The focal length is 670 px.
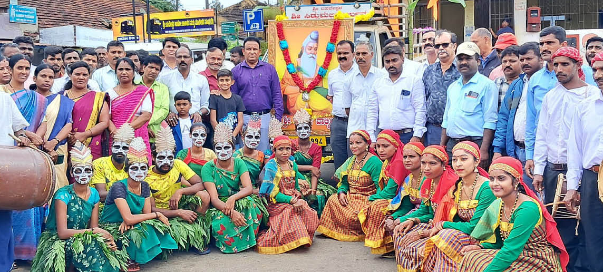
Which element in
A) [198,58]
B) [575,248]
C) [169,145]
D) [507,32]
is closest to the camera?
[575,248]

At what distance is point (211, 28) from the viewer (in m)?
28.6

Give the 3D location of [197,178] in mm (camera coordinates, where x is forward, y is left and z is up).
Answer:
(6225, 957, -395)

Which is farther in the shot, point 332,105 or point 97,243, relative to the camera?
point 332,105

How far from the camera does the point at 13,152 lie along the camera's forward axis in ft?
15.8

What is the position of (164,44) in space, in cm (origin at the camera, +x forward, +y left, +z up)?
(800, 163, 109)

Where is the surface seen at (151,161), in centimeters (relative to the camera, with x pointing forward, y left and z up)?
(637, 141, -24)

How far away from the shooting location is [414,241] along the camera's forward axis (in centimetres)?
515

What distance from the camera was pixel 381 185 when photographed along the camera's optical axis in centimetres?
640

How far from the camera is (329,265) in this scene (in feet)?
18.7

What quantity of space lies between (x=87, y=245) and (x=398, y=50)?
3518mm

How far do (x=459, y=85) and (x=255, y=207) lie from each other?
219cm

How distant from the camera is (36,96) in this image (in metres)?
6.06

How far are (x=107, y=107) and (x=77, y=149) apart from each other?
1.17m

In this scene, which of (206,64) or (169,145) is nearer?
(169,145)

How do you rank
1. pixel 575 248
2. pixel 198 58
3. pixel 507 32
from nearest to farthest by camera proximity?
pixel 575 248
pixel 507 32
pixel 198 58

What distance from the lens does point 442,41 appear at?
657 cm

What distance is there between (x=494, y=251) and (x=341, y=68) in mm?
3731

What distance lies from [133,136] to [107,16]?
2895cm

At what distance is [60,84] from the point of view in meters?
7.33

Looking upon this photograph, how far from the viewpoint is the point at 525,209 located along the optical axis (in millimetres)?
4143

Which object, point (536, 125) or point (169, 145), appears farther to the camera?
point (169, 145)

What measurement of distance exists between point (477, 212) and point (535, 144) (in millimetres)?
699
